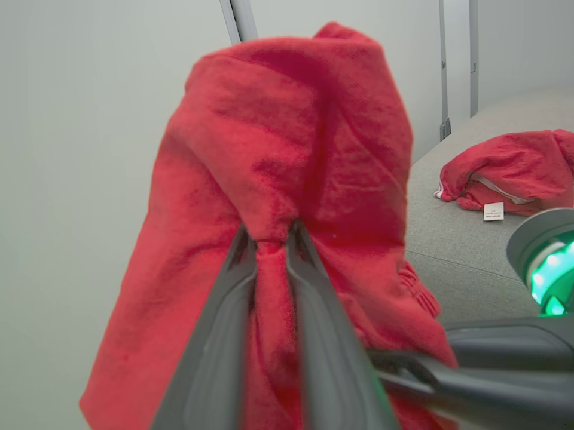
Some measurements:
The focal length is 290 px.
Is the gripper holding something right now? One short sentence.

Yes, it has something pinched between its fingers.

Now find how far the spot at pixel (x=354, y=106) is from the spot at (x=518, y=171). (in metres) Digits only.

0.450

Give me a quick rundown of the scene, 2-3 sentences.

A gripper holds a bunched red fabric item up close to the camera. Another red fabric piece with a white tag lies on a grey surface at the right, near a dark arm-like part with a green glowing ring. Plain pale panels or walls fill the background.

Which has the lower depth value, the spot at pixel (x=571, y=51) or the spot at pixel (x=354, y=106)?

spot at pixel (x=354, y=106)

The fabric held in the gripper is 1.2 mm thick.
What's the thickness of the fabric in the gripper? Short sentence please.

The held fabric is 1.2 mm thick.

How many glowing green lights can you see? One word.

One

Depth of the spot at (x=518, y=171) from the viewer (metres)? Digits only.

0.408

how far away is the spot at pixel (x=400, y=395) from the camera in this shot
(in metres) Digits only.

0.081

